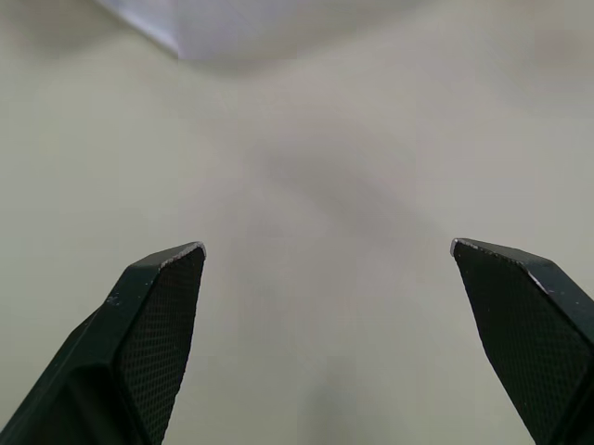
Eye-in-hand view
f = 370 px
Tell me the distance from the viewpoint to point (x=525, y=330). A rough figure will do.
Depth: 7 cm.

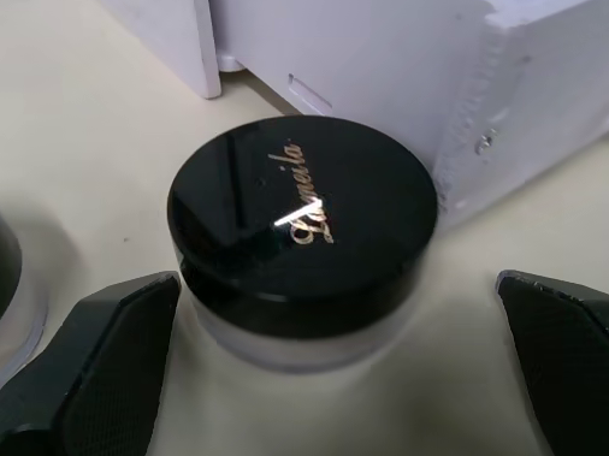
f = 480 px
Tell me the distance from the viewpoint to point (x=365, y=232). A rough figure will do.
Depth: 9 cm.

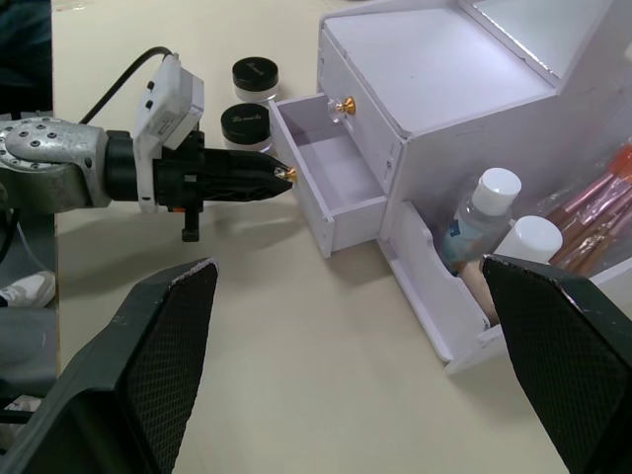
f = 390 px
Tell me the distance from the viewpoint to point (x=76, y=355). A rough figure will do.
Depth: 6 cm.

